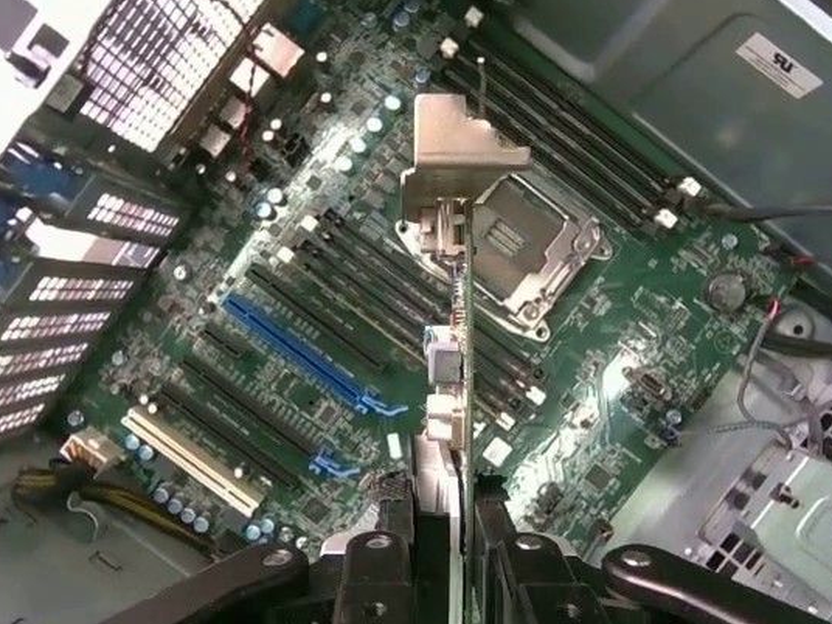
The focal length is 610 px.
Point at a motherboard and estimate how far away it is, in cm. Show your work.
Location: (258, 387)
Edge pixels: (197, 170), (641, 478)
Span in the image = sqrt((641 - 197)^2 + (478 - 170)^2) = 540 px
Real span ≈ 29.4 cm
Distance from the camera = focal length * real span / span in the image = 610 * 29.4 / 540 = 33.2 cm
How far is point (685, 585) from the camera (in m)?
0.09
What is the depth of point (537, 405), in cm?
33.3
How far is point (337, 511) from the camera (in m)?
0.34
